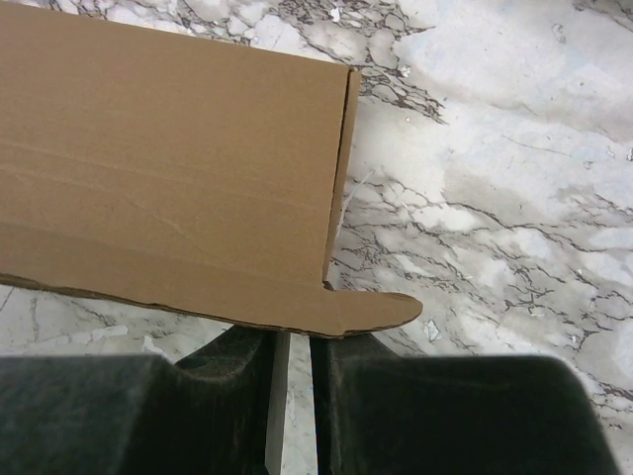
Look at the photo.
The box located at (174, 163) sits 6 centimeters from the gripper's fingertips.
